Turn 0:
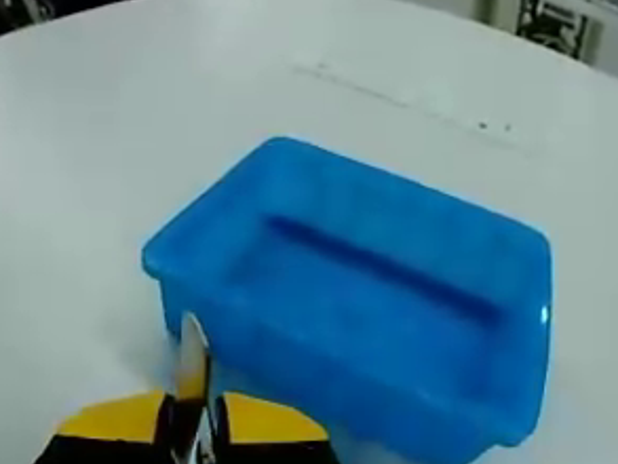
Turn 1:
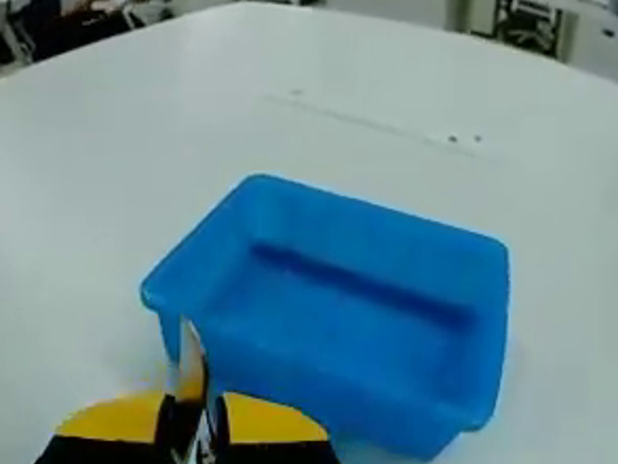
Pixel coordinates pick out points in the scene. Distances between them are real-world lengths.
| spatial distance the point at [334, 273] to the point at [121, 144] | 26.3 cm |
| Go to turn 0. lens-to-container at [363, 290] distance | 24.2 cm |
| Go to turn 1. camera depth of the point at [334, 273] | 28.3 cm |
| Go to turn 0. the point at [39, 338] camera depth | 18.4 cm |
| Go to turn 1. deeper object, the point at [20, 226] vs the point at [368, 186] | The point at [368, 186] |
